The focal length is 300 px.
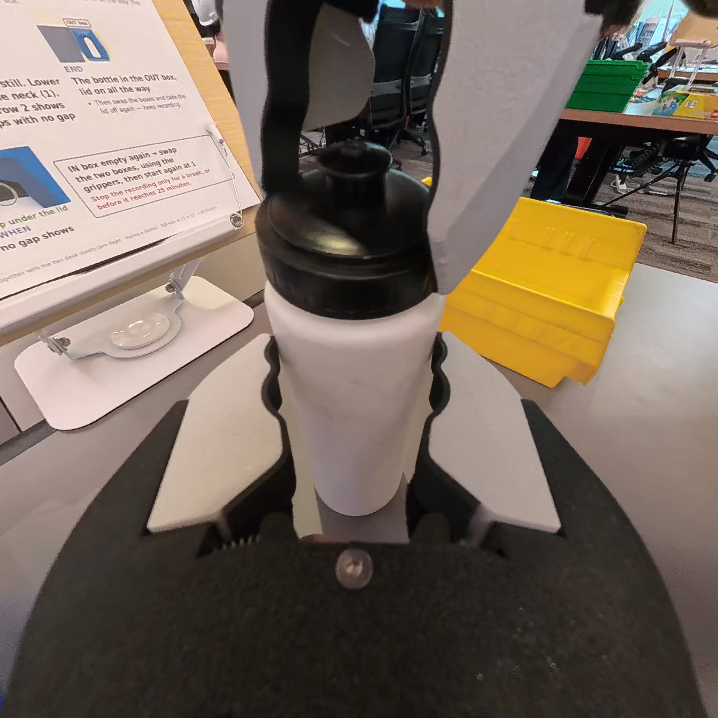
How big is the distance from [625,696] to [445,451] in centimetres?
4.3

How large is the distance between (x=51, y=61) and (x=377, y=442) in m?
0.337

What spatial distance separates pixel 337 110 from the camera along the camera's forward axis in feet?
0.395

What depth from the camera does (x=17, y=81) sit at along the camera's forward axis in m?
0.198

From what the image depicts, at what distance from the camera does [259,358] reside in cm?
10.7

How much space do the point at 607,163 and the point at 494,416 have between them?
8.797 ft

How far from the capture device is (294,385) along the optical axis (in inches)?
5.13

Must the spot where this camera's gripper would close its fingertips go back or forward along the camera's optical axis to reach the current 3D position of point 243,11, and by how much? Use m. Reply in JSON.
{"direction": "back", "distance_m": 0.061}

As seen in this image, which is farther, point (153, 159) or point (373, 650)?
point (153, 159)

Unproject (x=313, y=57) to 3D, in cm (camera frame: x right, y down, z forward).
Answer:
(-1.5, -9.9, 9.9)

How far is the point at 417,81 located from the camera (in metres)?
2.832

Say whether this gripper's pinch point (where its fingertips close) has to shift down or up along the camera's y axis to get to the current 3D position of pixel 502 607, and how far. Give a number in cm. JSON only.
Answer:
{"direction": "down", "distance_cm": 4.7}

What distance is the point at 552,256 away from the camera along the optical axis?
1.327 feet

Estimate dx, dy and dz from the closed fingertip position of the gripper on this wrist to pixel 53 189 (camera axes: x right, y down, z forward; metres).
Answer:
(-0.211, -0.108, 0.066)

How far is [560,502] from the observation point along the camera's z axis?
0.063 m

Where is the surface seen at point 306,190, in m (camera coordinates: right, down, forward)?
(-0.016, -0.051, 0.091)

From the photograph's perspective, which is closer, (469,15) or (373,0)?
(469,15)

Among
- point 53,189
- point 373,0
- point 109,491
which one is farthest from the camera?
point 53,189

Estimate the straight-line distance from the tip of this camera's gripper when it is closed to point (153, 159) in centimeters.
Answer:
25.3

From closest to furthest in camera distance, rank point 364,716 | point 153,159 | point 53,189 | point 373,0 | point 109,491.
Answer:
1. point 364,716
2. point 109,491
3. point 373,0
4. point 53,189
5. point 153,159

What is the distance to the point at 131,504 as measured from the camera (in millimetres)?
62

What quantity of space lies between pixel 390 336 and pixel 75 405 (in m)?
0.352

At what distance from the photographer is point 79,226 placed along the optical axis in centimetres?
21.7

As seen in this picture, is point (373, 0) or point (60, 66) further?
point (60, 66)

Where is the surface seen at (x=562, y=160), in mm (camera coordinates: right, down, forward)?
(1125, -1098, 1667)

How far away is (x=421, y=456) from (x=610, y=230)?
43.6cm

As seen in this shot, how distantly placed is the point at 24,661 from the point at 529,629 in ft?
0.235
